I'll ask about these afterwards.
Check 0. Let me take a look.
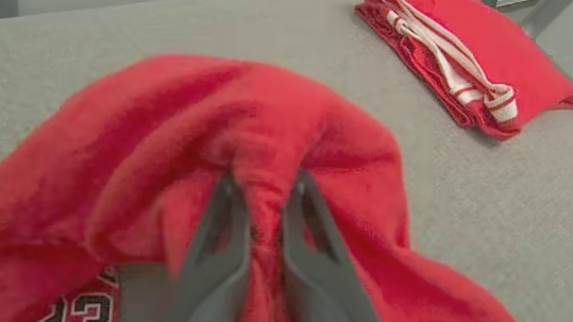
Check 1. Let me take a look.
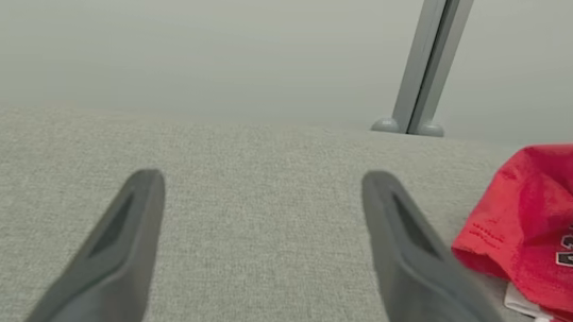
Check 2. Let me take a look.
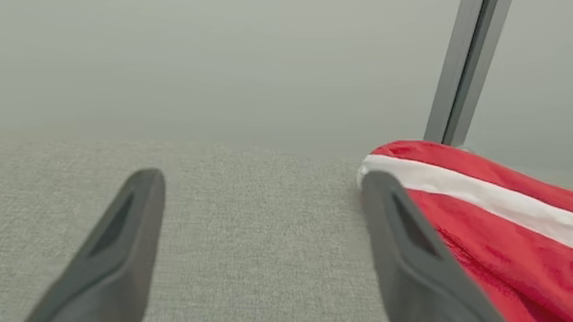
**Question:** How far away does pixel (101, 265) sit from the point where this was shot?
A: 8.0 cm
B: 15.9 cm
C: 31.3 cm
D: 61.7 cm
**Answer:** A

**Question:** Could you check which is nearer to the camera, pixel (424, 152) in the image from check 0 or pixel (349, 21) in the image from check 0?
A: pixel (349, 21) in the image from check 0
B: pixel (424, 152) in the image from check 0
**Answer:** B

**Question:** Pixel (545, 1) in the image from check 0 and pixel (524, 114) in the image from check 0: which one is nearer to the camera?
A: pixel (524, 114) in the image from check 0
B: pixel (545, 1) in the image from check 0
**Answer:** A

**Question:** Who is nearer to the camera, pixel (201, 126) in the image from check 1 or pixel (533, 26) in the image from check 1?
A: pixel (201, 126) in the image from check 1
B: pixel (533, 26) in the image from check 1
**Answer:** A

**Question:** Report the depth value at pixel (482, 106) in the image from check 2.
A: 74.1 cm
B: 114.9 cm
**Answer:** A

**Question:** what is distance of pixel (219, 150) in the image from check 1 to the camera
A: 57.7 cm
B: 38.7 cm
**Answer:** B

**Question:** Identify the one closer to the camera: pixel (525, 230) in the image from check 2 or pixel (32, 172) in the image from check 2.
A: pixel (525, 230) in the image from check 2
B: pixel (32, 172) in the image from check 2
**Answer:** A

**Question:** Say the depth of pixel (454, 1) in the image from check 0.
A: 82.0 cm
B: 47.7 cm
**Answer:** B

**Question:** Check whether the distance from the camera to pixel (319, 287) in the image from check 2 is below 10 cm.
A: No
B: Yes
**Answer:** A

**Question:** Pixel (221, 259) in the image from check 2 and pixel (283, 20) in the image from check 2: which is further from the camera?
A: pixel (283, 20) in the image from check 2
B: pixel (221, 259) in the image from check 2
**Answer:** A

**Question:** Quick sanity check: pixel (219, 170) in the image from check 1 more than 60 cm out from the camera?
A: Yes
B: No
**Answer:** B

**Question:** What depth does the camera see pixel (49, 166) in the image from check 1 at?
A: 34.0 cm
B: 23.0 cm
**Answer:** A

